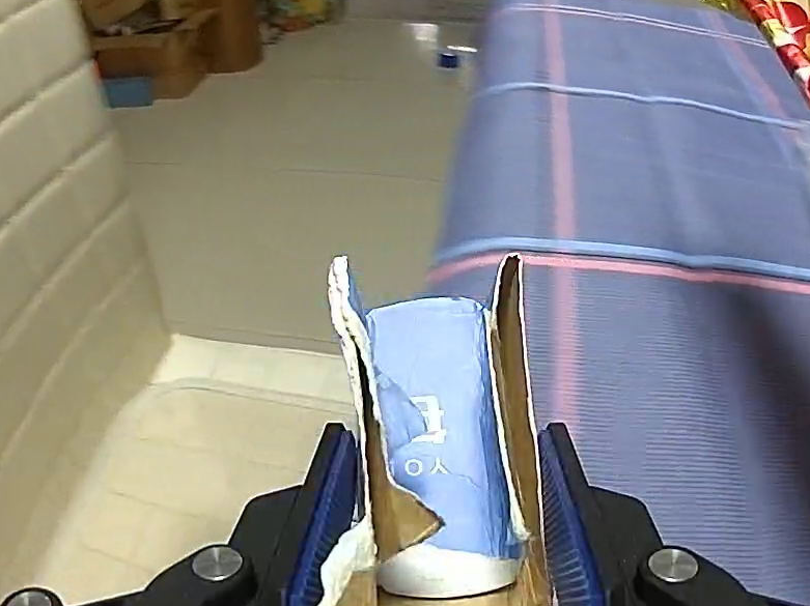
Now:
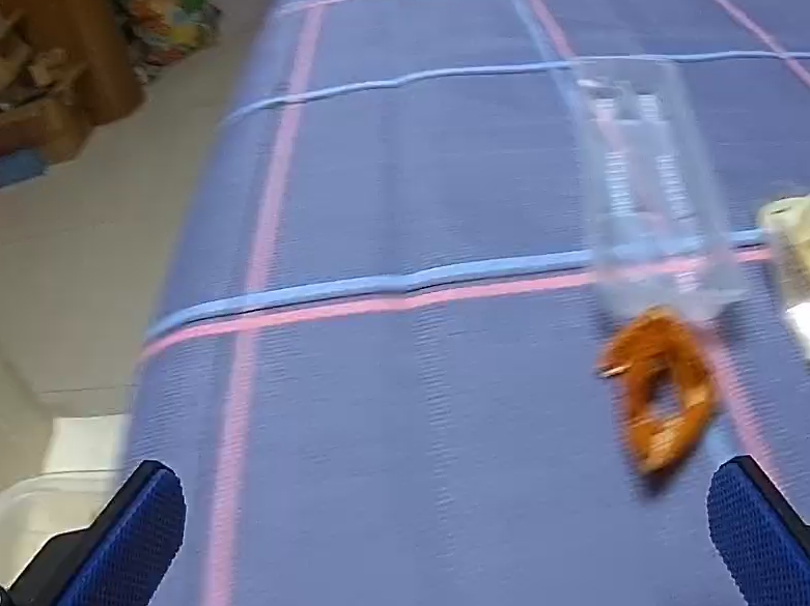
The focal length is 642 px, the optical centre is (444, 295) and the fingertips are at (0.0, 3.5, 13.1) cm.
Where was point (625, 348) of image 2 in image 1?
out of view
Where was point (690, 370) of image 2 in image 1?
out of view
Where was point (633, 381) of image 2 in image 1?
out of view
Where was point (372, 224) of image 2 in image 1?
[653, 209]
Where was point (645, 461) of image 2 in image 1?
out of view
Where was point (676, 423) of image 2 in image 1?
out of view
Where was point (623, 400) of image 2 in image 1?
out of view
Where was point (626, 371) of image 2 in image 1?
out of view
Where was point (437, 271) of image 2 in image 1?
[713, 259]
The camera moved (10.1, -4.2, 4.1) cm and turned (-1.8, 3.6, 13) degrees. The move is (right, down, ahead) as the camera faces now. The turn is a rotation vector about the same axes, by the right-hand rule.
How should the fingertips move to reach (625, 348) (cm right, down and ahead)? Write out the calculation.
Same point in image 1: out of view, so can't triangulate
Depth ≈ 19.3 cm
Right of the camera ≈ 5.6 cm
Down from the camera ≈ 1.6 cm
Offset = (right, down, depth) - fingertips = (5.6, 1.6, 19.3) - (0.0, 3.5, 13.1) = (5.6, -1.9, 6.2) cm
Between the fingers? no
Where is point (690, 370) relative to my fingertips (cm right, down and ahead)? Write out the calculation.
Same point in image 1: out of view, so can't triangulate
Depth ≈ 18.6 cm
Right of the camera ≈ 7.5 cm
Down from the camera ≈ 2.3 cm
Offset = (right, down, depth) - fingertips = (7.5, 2.3, 18.6) - (0.0, 3.5, 13.1) = (7.5, -1.2, 5.5) cm
Between the fingers? no
